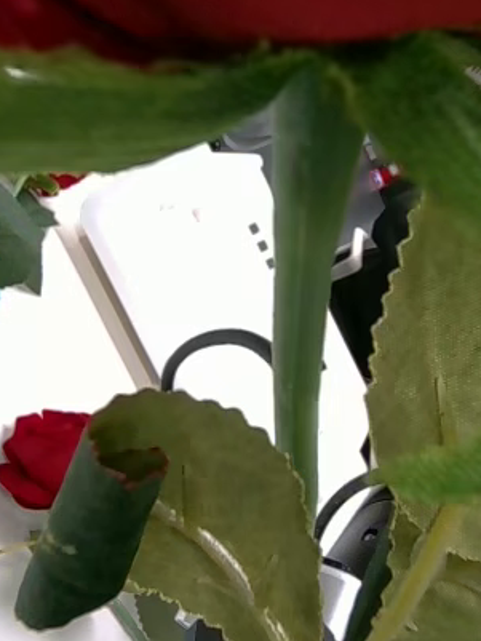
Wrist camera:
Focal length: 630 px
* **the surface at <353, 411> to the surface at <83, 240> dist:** 16 inches
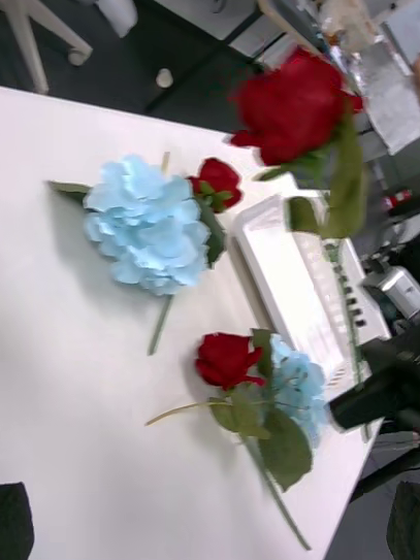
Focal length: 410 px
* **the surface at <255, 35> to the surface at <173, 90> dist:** 58 inches
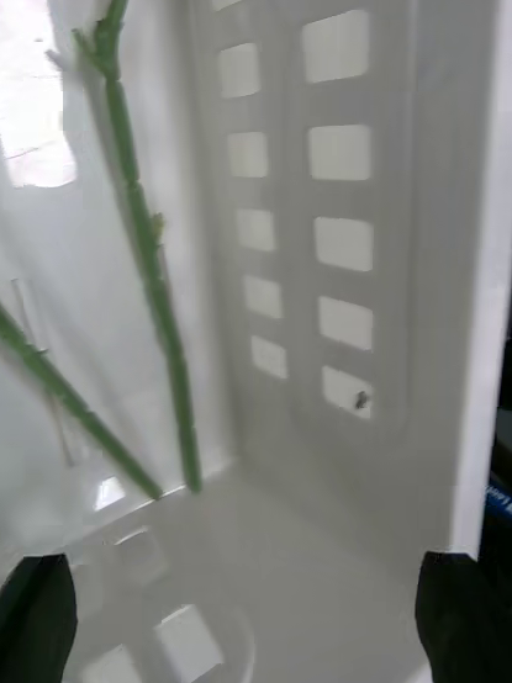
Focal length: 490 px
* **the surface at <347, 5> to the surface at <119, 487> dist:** 7 inches
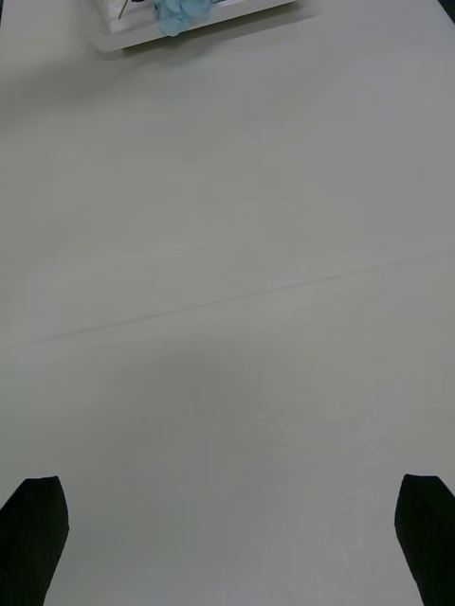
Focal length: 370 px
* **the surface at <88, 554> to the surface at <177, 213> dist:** 15 inches
